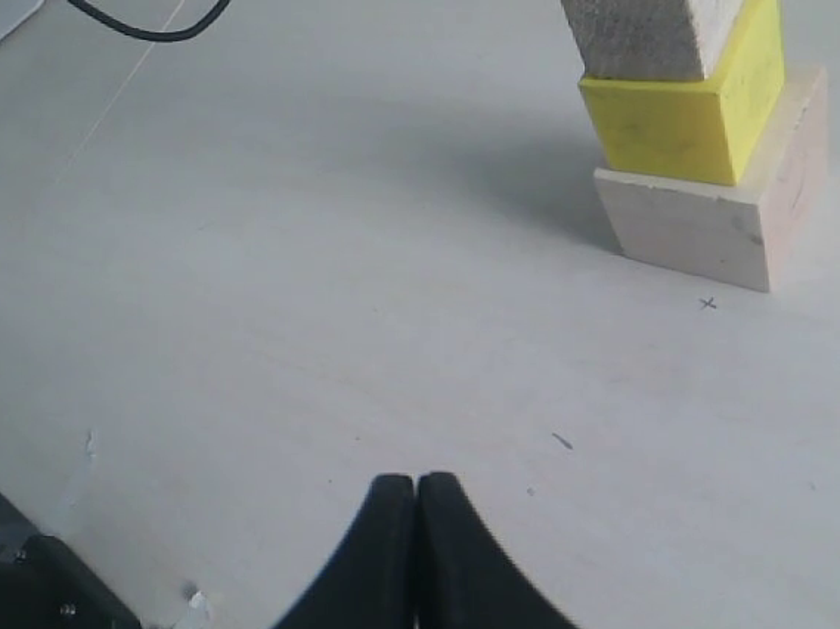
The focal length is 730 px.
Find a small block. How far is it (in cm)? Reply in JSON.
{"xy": [637, 40], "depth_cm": 28.4}
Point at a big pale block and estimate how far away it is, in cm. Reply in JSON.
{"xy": [725, 235], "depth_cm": 35.0}
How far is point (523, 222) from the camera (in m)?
0.47
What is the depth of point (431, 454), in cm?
43.0
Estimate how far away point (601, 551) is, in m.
0.36
